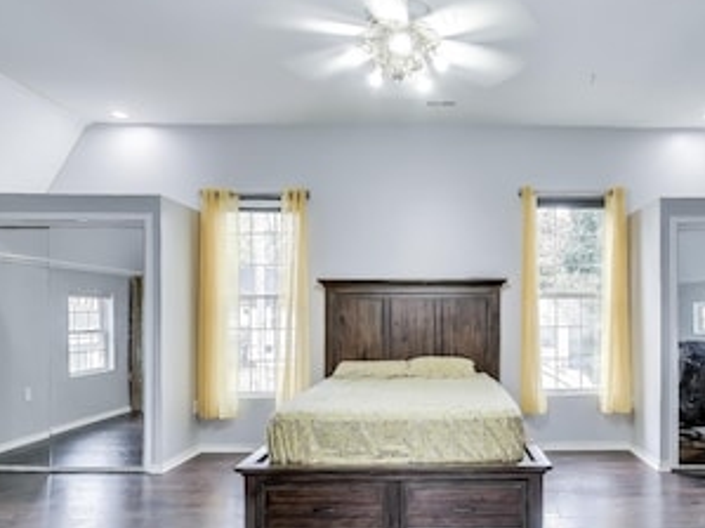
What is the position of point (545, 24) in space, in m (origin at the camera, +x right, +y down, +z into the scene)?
(1.16, -1.39, 3.76)

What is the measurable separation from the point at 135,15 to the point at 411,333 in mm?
3070

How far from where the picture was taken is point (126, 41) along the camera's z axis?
14.4 feet

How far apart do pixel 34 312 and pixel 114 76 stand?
84.6 inches

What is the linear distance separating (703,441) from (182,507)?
4.23 meters

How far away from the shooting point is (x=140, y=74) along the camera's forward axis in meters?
4.94

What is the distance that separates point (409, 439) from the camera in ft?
11.0

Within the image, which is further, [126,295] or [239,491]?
[126,295]

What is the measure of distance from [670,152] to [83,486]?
5.56 meters

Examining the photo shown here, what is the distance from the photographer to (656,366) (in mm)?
4768

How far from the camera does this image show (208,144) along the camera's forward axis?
6.09 meters

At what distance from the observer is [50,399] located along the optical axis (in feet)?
18.5

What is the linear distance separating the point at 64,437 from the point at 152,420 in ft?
3.81

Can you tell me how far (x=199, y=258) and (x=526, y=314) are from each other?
295cm

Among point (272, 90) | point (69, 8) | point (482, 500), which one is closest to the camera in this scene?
point (482, 500)

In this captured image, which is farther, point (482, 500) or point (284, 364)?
point (284, 364)

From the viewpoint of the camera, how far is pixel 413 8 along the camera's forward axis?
3.58 m

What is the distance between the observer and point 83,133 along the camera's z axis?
20.7 ft

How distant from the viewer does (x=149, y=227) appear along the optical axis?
208 inches

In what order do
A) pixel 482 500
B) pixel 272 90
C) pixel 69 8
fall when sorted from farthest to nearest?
pixel 272 90
pixel 69 8
pixel 482 500

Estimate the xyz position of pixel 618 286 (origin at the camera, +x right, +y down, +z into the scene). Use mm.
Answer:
(2347, 204, 5315)

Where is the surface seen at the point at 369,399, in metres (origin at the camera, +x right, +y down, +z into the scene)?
(0.13, 0.85, 3.90)

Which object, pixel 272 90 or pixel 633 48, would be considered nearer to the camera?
pixel 633 48
